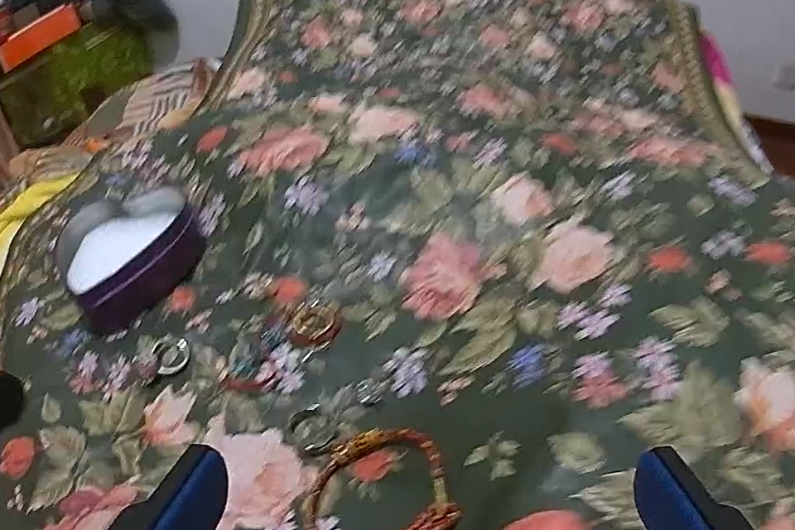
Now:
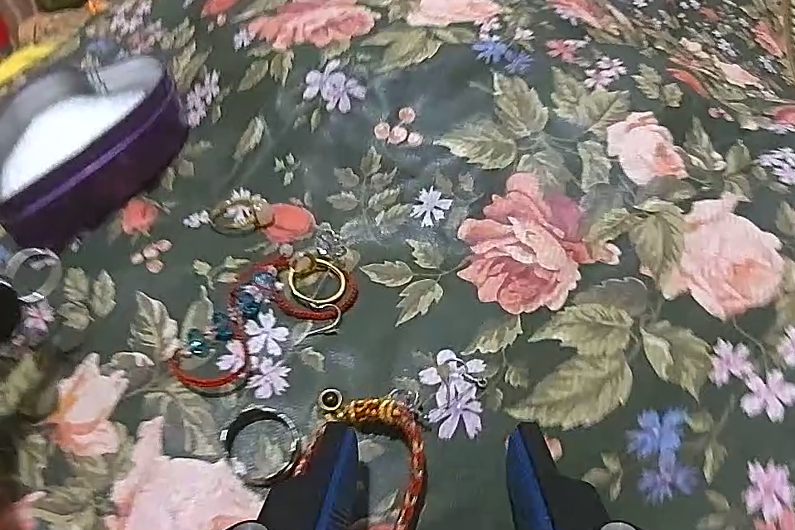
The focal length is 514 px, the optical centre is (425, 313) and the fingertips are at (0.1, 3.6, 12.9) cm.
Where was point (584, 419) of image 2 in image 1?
[484, 363]
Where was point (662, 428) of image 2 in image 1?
[529, 354]
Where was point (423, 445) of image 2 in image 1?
[389, 404]
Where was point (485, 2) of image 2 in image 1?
[405, 113]
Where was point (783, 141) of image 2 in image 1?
[624, 169]
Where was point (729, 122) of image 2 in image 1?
[588, 166]
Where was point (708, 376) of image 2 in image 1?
[557, 325]
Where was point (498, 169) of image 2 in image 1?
[422, 234]
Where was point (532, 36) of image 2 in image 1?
[440, 135]
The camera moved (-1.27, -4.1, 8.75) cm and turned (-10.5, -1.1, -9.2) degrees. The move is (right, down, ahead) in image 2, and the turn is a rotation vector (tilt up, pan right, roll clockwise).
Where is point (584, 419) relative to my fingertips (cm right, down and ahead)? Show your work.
Same point in image 1: (484, 363)
Lens distortion: small
Corrected for the turn = (484, 363) rotated by (10.5, 1.1, 9.2) degrees = (493, 279)
Shift in y = 279 − 419 = -140 px
Pixels from centre = 279 − 313 = -34 px
Depth = (focal length × move down − pixels from centre × move ahead) ÷ shift = (514 × (-4.1) − (-34) × 8.75) ÷ (-140) = (-2107.4 − (-297.5)) ÷ (-140) = -1809.9 ÷ (-140) = 12.9 cm
Right of the camera ≈ 4.2 cm
Down from the camera ≈ 2.8 cm
Offset = (right, down, depth) − fingertips = (4.2, 2.8, 12.9) − (0.1, 3.6, 12.9) = (4.1, -0.8, 0.0) cm
Between the fingers? maybe
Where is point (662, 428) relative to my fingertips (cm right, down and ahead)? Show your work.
Same point in image 1: (529, 354)
Lens distortion: large, but it mostly cancels out here
Corrected for the turn = (529, 354) rotated by (10.5, 1.1, 9.2) degrees = (539, 277)
Shift in y = 277 − 428 = -151 px
Pixels from centre = 277 − 313 = -36 px
Depth = (focal length × move down − pixels from centre × move ahead) ÷ shift = (514 × (-4.1) − (-36) × 8.75) ÷ (-151) = (-2107.4 − (-315)) ÷ (-151) = -1792.4 ÷ (-151) = 11.9 cm
Right of the camera ≈ 6.0 cm
Down from the camera ≈ 2.9 cm
Offset = (right, down, depth) − fingertips = (6.0, 2.9, 11.9) − (0.1, 3.6, 12.9) = (5.9, -0.7, -1.0) cm
Between the fingers? no
